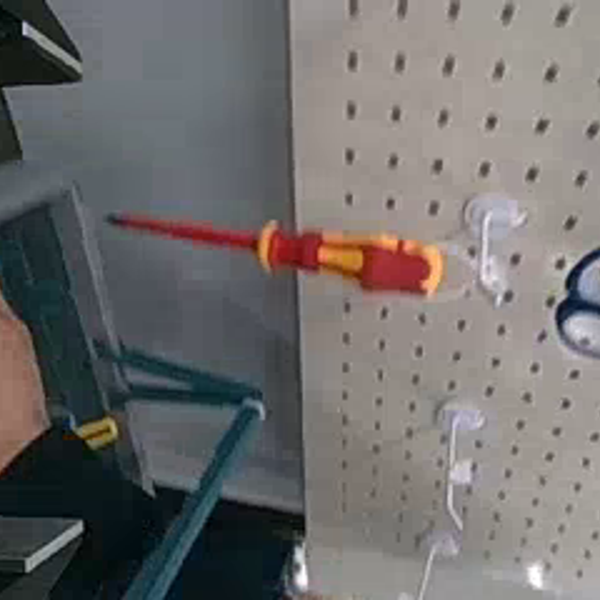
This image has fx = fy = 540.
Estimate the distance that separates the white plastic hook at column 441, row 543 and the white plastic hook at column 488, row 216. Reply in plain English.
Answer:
Just about 34.3 centimetres.
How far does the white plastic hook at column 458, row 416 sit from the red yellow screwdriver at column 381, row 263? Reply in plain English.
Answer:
approx 19.9 centimetres
